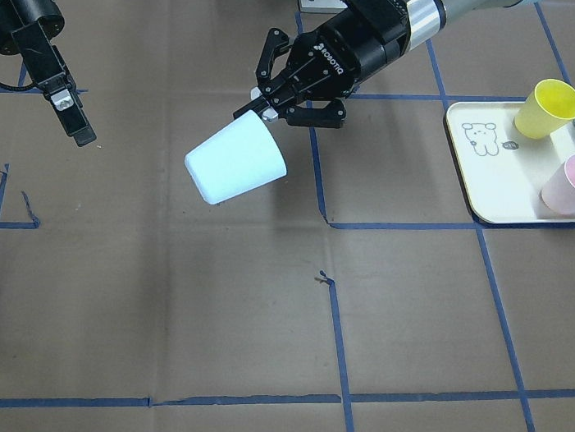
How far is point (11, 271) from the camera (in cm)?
80.6
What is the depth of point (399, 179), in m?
0.911
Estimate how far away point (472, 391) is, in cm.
75.8
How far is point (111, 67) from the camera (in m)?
0.994
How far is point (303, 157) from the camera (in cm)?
93.1
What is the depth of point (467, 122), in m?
0.966
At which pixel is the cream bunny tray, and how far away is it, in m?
(505, 173), 0.919 m
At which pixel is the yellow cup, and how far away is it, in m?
(552, 103), 0.944 m
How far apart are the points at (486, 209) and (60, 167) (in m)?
0.668
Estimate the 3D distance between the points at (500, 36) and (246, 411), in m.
0.805
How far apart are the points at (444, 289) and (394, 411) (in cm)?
18.9
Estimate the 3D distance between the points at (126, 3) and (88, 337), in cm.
59.7
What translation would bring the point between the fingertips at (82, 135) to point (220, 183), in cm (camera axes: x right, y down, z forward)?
13.8, 4.6, -1.9
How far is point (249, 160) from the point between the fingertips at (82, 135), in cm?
17.0
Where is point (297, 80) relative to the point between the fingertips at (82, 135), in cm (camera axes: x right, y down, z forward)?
21.8, -5.7, 1.3
